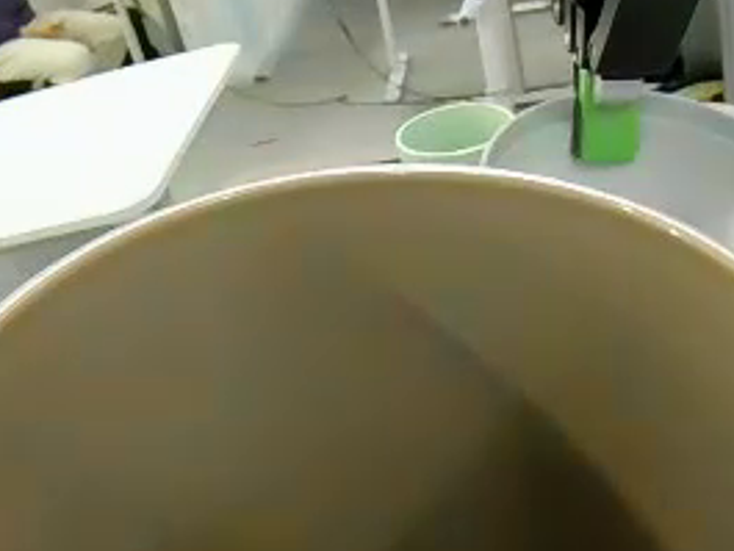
The distance between the camera and the point at 114,148 comes out to 1.39 m.
Between the point at 358,62 and the point at 98,101, the one that comes first in depth is the point at 98,101.
Relative to the camera, the point at 322,137 sits at a depth of 3.50 m.
Weighing the point at 289,123 against the point at 73,214 for camera distance, the nearer is the point at 73,214.
The range from the camera to the point at 109,1 is 4.15 m.
The estimated distance from the point at 322,137 to the point at 358,62 is 0.72 m.
Going straight from the point at 98,101 to the point at 289,123 covers 2.12 m.
